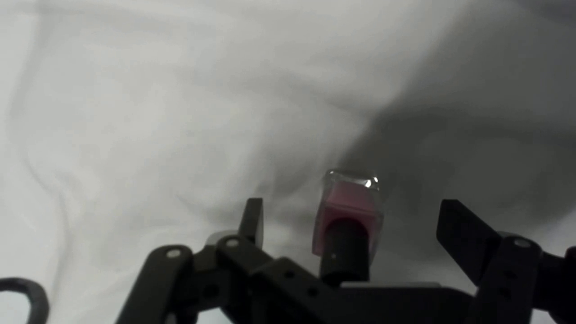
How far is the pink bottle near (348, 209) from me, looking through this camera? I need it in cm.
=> 13.8 centimeters
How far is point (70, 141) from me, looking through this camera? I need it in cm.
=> 20.1 centimeters
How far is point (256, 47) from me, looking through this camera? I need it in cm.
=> 16.1 centimeters
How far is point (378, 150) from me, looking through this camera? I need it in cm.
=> 16.4 centimeters
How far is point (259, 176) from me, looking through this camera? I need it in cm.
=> 18.2 centimeters
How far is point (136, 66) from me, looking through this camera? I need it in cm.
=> 17.7 centimeters
